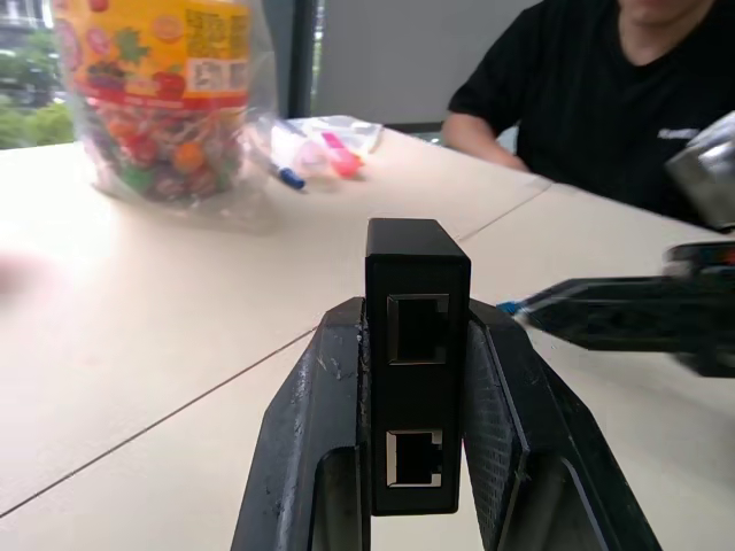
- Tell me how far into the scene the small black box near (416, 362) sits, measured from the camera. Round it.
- 8 cm.
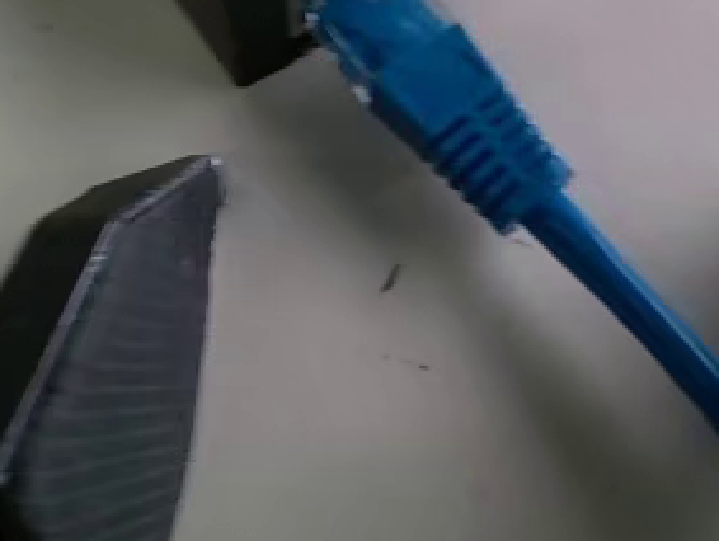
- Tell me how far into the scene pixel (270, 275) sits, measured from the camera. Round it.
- 11 cm.
